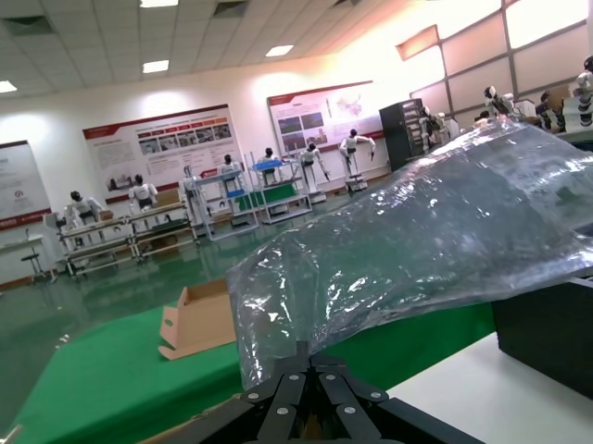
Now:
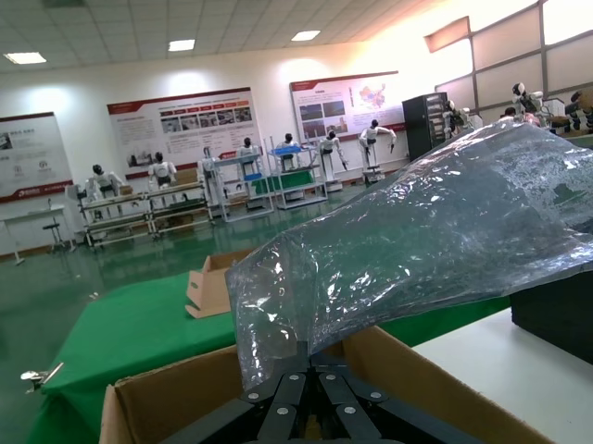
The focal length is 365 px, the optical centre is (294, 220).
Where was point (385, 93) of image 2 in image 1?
[362, 103]
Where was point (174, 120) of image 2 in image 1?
[153, 141]
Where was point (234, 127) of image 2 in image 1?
[214, 144]
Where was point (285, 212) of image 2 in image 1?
[271, 226]
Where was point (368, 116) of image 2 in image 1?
[346, 125]
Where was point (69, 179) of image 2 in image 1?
[46, 208]
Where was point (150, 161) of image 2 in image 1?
[130, 184]
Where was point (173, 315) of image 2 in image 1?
[147, 357]
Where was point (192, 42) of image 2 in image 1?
[166, 62]
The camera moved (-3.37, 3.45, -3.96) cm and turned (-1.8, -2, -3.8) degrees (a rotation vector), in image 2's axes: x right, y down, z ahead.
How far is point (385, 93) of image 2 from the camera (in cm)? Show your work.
Match in image 1: (362, 103)
Lens distortion: small
Corrected for the turn = (362, 103) rotated by (1.8, 2, 3.8) degrees = (384, 95)
Disparity in y = 95 - 93 = 2 px, too small to triangulate
Estimated depth: about 918.5 cm
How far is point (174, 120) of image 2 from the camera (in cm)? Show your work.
Match in image 1: (153, 141)
Lens distortion: small
Corrected for the turn = (153, 141) rotated by (1.8, 2, 3.8) degrees = (172, 121)
Disparity in x = 172 - 174 = -2 px, too small to triangulate
Estimated depth: about 786.5 cm
